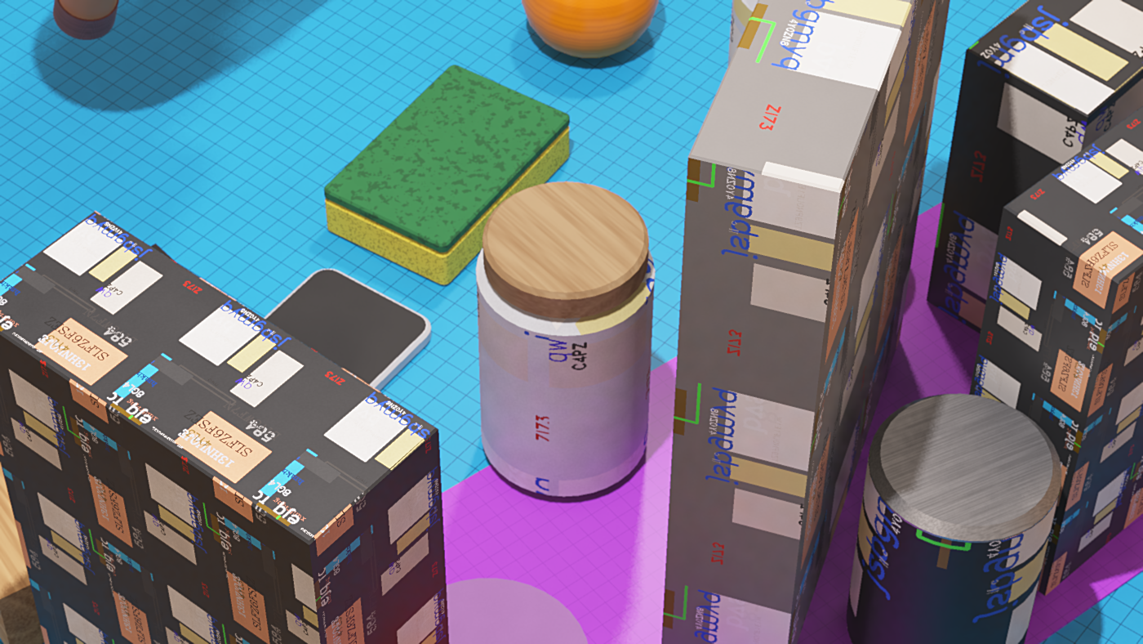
(1) is the camera less than 2100 millimeters away from the jar at <565, 337>
Solution: Yes
(2) is the camera less than 1600 millimeters away from the can at <952, 525>
Solution: Yes
(3) is the camera less than 2000 millimeters away from point <920, 367>
Solution: Yes
(4) is the camera less than 500 millimeters away from point <1016, 22>
Solution: No
(5) is the camera less than 630 millimeters away from the sponge at <445, 172>
Solution: No
(6) is the camera less than 600 millimeters away from point <978, 283>
Solution: No
(7) Compared to point <688, 257>, how much farther from the lens is point <1059, 71>? (in mm)
Solution: 185 millimeters
(8) Find the distance between point <989, 93> and the camera. (in mm)
Solution: 1068 millimeters
